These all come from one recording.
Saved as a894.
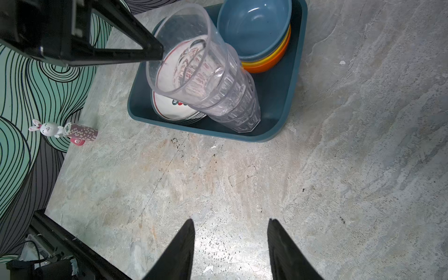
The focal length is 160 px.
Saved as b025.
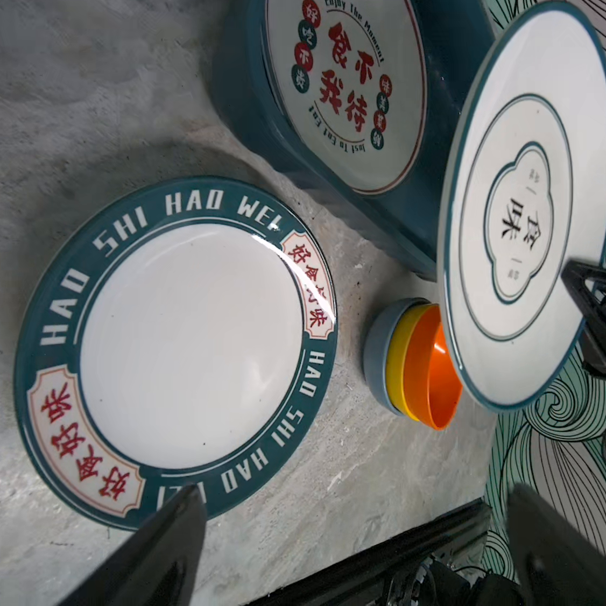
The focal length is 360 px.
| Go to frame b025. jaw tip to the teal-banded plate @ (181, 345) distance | 6.9 inches |
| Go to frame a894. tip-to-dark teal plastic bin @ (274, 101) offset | 3.4 inches to the right / 0.4 inches up / 9.1 inches forward |
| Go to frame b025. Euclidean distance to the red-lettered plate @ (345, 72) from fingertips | 11.9 inches |
